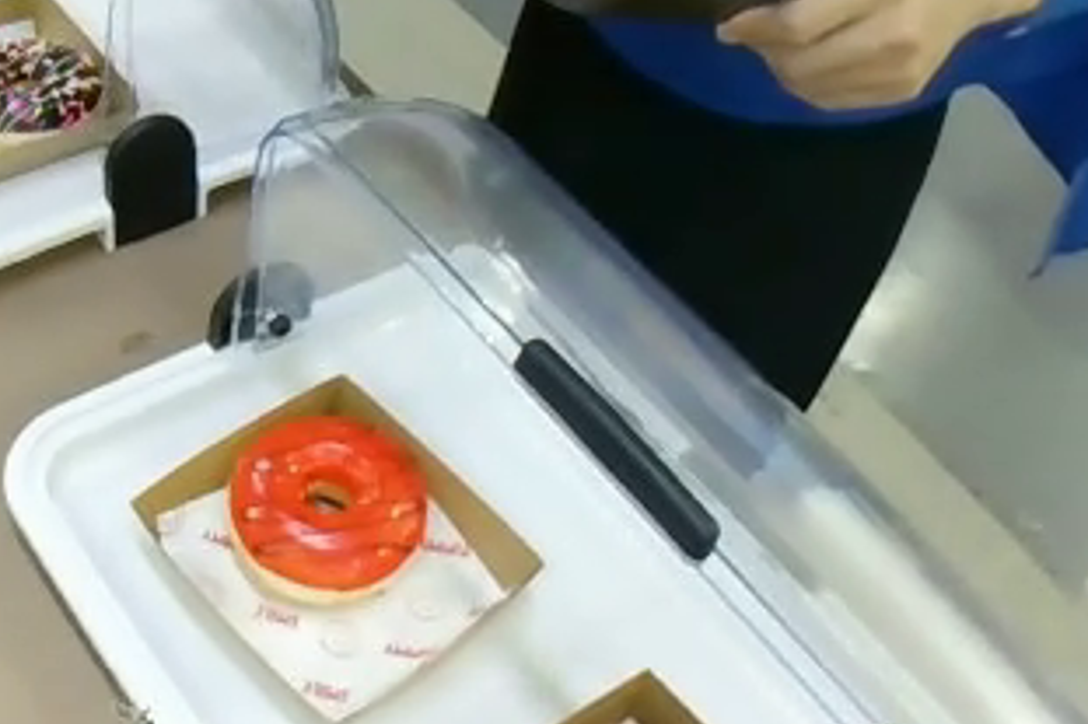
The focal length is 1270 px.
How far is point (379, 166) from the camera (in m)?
0.491
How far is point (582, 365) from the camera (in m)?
0.432
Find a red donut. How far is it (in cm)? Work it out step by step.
Pixel: (323, 494)
Edge pixels: (232, 510), (425, 510)
Apparent size = 425 - 232 = 193 px
Physical size ≈ 8.6 cm
Depth = focal length · physical size / apparent size = 1270 · 8.6 / 193 = 56.6 cm
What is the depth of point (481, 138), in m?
0.530
